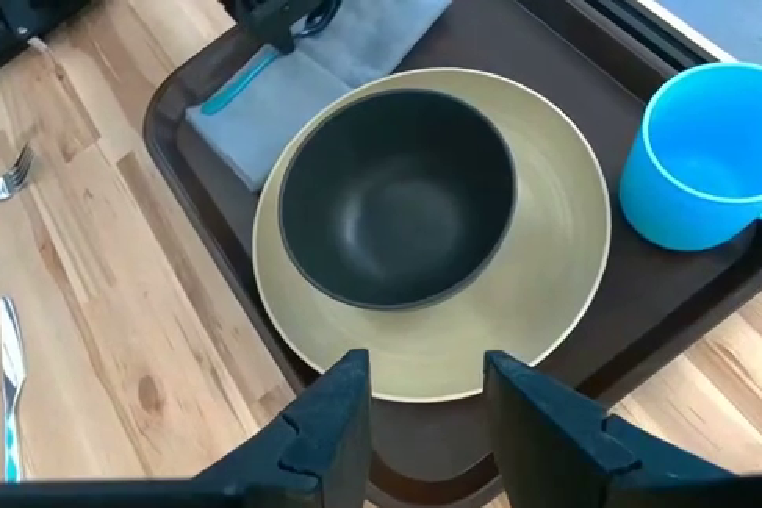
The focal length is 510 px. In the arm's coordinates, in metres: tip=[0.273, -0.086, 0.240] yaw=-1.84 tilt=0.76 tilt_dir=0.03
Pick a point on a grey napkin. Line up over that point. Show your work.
Grey napkin: at (340, 60)
Spot straight below the gripper: (505, 440)
Offset right in the picture ~ -0.115 m
Offset up in the picture ~ 0.321 m
Picture right, in the arm's axes = (cos(yaw), sin(yaw)) = (cos(-1.84), sin(-1.84)) = (-0.266, -0.964)
Picture up, in the arm's axes = (-sin(yaw), cos(yaw)) = (0.964, -0.266)
Move = offset right * picture right + offset up * picture up = -0.115 * (-0.266, -0.964) + 0.321 * (0.964, -0.266) = (0.340, 0.025) m
New position = tip + move = (0.273, -0.086) + (0.340, 0.025) = (0.613, -0.061) m
Distance to move = sqrt(0.340**2 + 0.025**2) = 0.341 m
Lined up already (within 0.02 m)? 0.341 >= 0.02, so no
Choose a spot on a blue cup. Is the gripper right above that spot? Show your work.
Blue cup: at (729, 141)
Spot straight below the gripper: (505, 440)
Offset right in the picture ~ 0.154 m
Offset up in the picture ~ 0.175 m
Picture right, in the arm's axes = (cos(yaw), sin(yaw)) = (cos(-1.84), sin(-1.84)) = (-0.266, -0.964)
Picture up, in the arm's axes = (-sin(yaw), cos(yaw)) = (0.964, -0.266)
Move = offset right * picture right + offset up * picture up = 0.154 * (-0.266, -0.964) + 0.175 * (0.964, -0.266) = (0.128, -0.195) m
New position = tip + move = (0.273, -0.086) + (0.128, -0.195) = (0.401, -0.281) m
Distance to move = sqrt(0.128**2 + (-0.195)**2) = 0.233 m
Lined up (within 0.02 m)? 0.233 >= 0.02, so no
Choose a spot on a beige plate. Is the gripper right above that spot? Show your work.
Beige plate: at (513, 313)
Spot straight below the gripper: (505, 440)
Offset right in the picture ~ 0.012 m
Offset up in the picture ~ 0.083 m
Picture right, in the arm's axes = (cos(yaw), sin(yaw)) = (cos(-1.84), sin(-1.84)) = (-0.266, -0.964)
Picture up, in the arm's axes = (-sin(yaw), cos(yaw)) = (0.964, -0.266)
Move = offset right * picture right + offset up * picture up = 0.012 * (-0.266, -0.964) + 0.083 * (0.964, -0.266) = (0.077, -0.034) m
New position = tip + move = (0.273, -0.086) + (0.077, -0.034) = (0.350, -0.120) m
Distance to move = sqrt(0.077**2 + (-0.034)**2) = 0.084 m
Lined up (within 0.02 m)? 0.084 >= 0.02, so no
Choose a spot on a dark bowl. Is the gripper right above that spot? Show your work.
Dark bowl: at (399, 180)
Spot straight below the gripper: (505, 440)
Offset right in the picture ~ -0.059 m
Offset up in the picture ~ 0.181 m
Picture right, in the arm's axes = (cos(yaw), sin(yaw)) = (cos(-1.84), sin(-1.84)) = (-0.266, -0.964)
Picture up, in the arm's axes = (-sin(yaw), cos(yaw)) = (0.964, -0.266)
Move = offset right * picture right + offset up * picture up = -0.059 * (-0.266, -0.964) + 0.181 * (0.964, -0.266) = (0.190, 0.009) m
New position = tip + move = (0.273, -0.086) + (0.190, 0.009) = (0.463, -0.077) m
Distance to move = sqrt(0.190**2 + 0.009**2) = 0.190 m
Lined up (within 0.02 m)? 0.190 >= 0.02, so no
